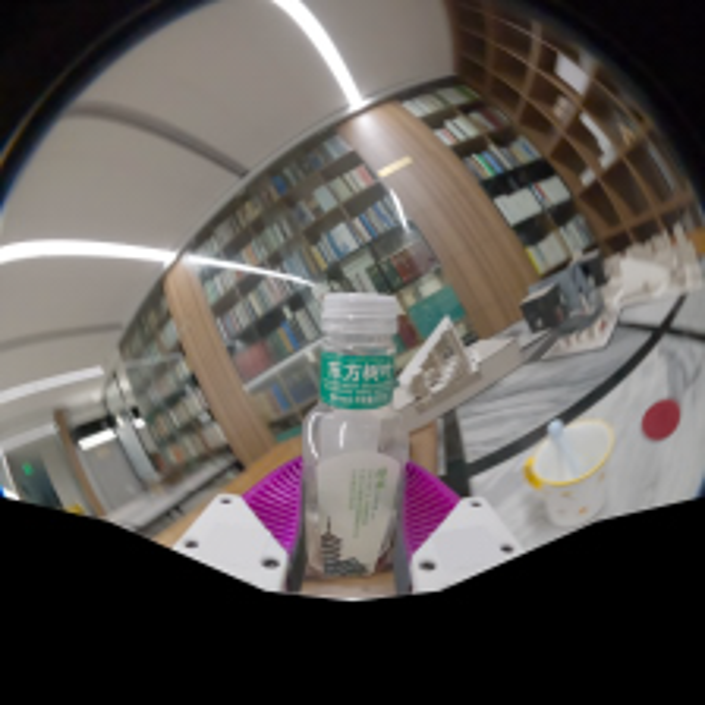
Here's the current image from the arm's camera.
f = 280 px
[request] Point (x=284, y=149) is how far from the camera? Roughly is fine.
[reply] 90 in
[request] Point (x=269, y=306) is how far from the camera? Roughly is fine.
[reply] 104 in
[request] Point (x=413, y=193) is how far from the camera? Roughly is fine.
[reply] 82 in
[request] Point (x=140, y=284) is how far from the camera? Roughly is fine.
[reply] 119 in
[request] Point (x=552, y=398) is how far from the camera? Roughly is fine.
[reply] 18 in
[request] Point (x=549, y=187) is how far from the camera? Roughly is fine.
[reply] 67 in
